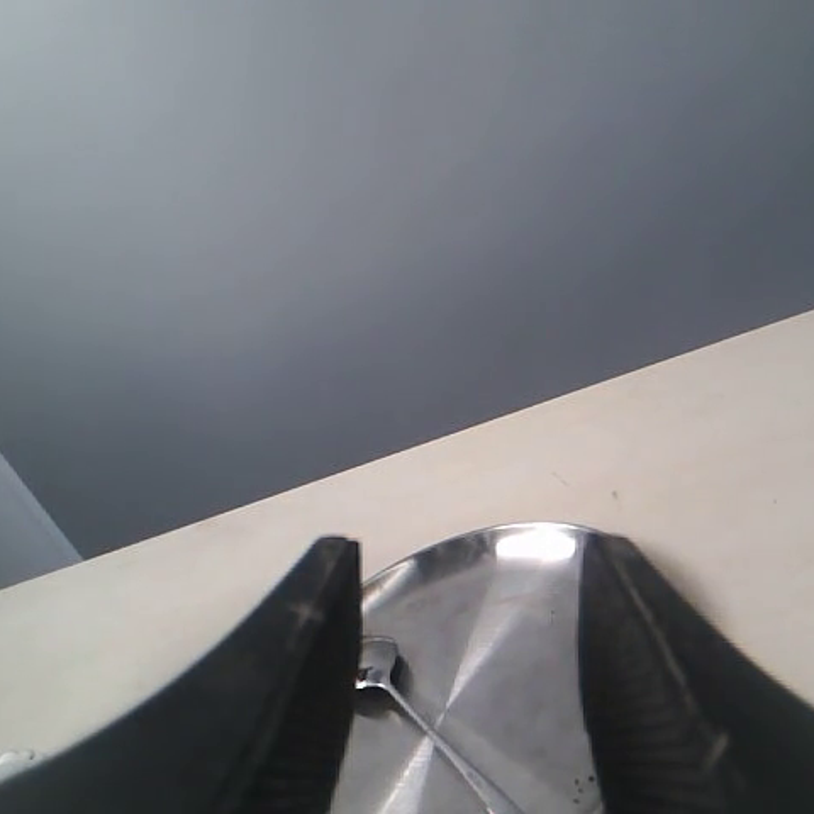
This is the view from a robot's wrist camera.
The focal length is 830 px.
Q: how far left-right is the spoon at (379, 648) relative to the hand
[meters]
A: left: 0.055 meters
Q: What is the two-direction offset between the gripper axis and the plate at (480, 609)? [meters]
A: right: 0.007 meters, then down: 0.237 meters
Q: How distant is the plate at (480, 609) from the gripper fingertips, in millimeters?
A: 399 millimeters
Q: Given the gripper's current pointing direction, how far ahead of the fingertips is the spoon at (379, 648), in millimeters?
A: 318 millimeters
